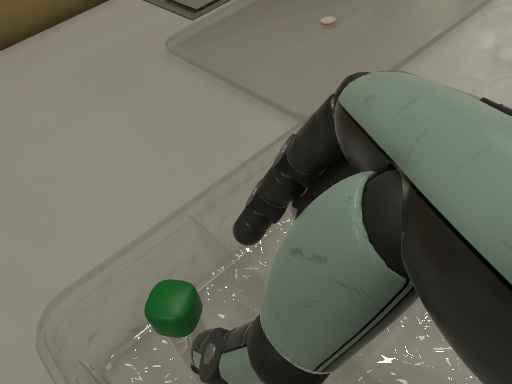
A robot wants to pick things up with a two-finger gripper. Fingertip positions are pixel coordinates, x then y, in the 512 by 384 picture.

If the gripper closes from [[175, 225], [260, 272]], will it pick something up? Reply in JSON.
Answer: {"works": false, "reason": "misses"}

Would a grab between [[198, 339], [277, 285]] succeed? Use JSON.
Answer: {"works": false, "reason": "finger_hits_object"}

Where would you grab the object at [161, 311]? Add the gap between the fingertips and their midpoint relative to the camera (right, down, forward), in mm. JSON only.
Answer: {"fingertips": [[144, 358], [229, 305]], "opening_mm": 48, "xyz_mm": [-34, 70, 232]}

